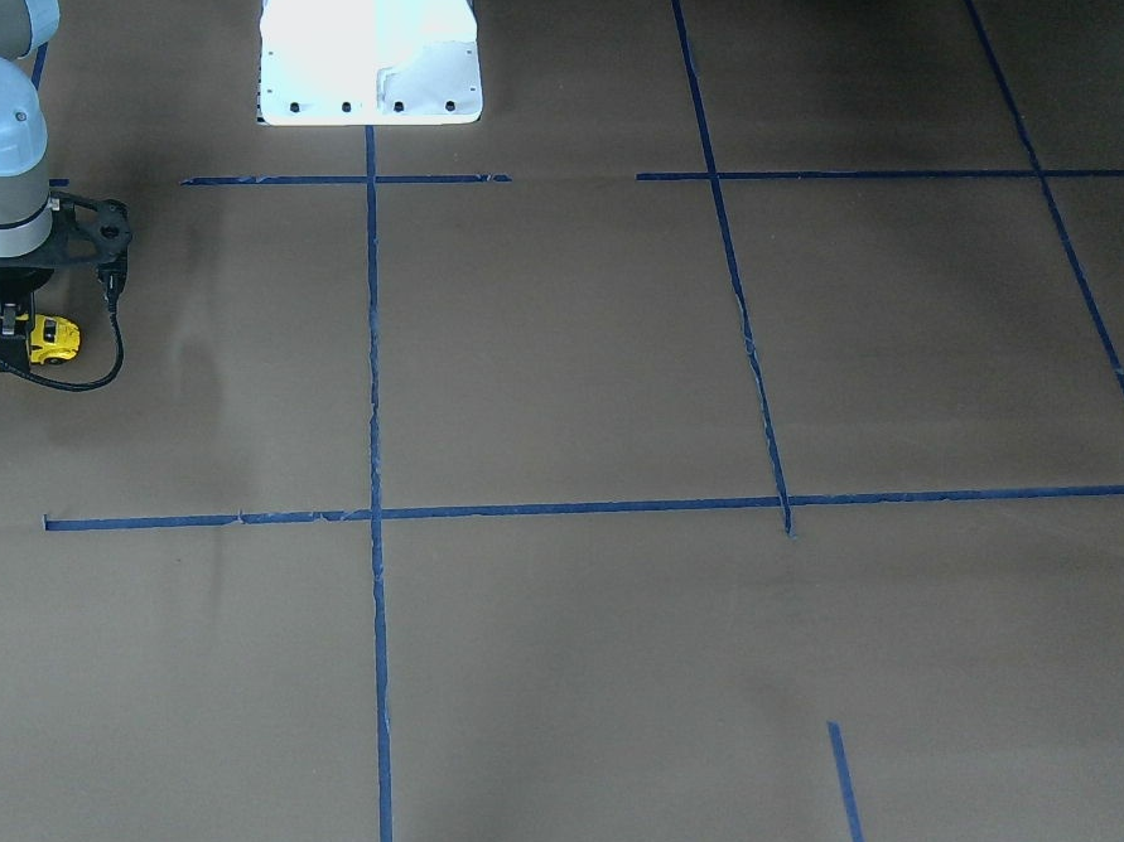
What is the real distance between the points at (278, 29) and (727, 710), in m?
0.900
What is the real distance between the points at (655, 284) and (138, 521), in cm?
59.2
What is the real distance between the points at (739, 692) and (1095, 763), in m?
0.318
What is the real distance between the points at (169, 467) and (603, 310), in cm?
47.7
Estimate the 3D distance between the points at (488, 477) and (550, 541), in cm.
8.6
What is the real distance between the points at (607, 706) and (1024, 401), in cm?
56.3
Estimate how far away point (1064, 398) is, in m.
0.919
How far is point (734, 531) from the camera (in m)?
0.843
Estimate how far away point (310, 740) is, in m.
0.750
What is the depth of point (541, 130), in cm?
103.4
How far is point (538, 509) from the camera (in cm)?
84.2
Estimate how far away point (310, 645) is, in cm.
78.0
